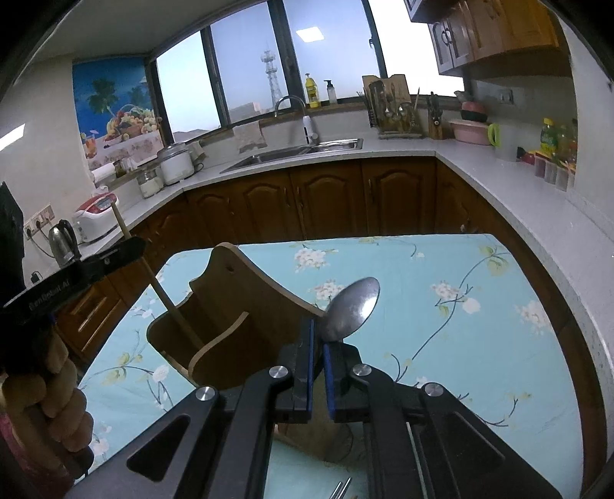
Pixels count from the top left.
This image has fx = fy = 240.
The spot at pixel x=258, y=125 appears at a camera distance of 57.1 inches.
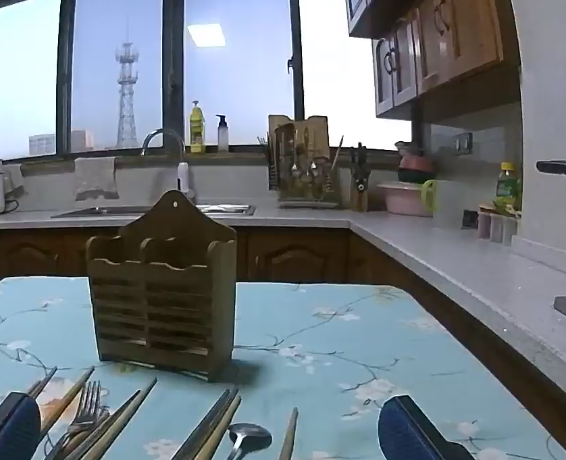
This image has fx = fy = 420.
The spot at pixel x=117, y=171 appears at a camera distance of 76.9 inches.
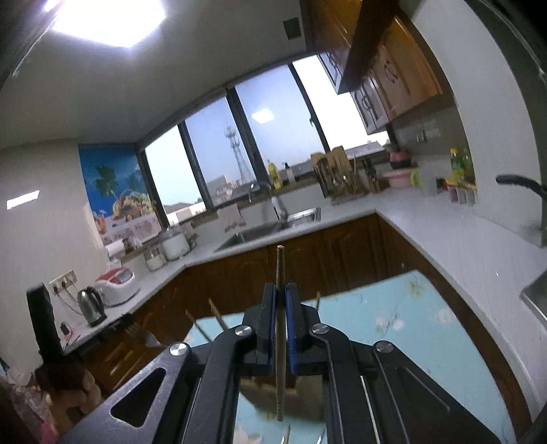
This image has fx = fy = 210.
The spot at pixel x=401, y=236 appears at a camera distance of 29.9 inches.
